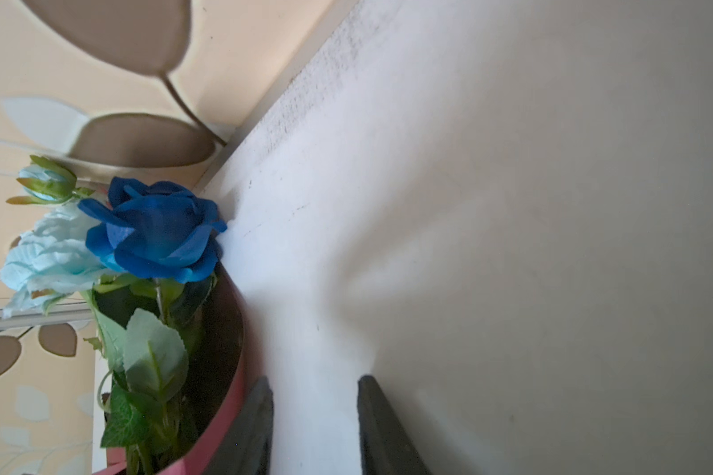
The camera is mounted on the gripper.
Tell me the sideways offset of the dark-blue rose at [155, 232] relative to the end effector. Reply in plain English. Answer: From here, 3.3 inches to the left.
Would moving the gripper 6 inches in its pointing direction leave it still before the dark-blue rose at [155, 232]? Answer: nope
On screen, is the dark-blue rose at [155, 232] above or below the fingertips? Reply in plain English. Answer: The dark-blue rose at [155, 232] appears above the fingertips in the camera image.
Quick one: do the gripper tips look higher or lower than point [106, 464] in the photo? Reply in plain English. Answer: In the photo, the gripper tips appear higher than point [106, 464].
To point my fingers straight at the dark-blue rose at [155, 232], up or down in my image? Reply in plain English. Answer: The answer is up.
